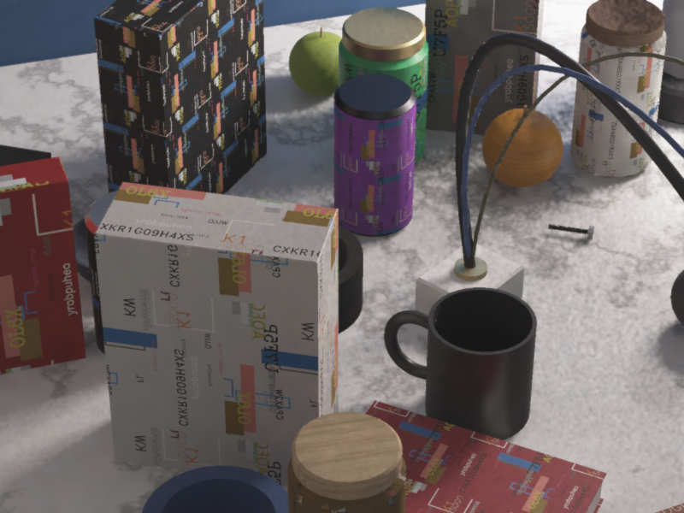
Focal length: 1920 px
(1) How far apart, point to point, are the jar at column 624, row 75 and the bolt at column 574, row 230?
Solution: About 14 cm
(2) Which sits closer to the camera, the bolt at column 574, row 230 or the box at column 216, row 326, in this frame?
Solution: The box
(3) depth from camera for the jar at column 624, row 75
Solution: About 159 cm
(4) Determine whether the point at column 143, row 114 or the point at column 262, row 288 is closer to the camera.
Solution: The point at column 262, row 288
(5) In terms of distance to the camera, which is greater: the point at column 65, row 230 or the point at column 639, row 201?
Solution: The point at column 639, row 201
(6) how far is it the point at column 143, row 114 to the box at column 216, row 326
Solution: About 30 cm
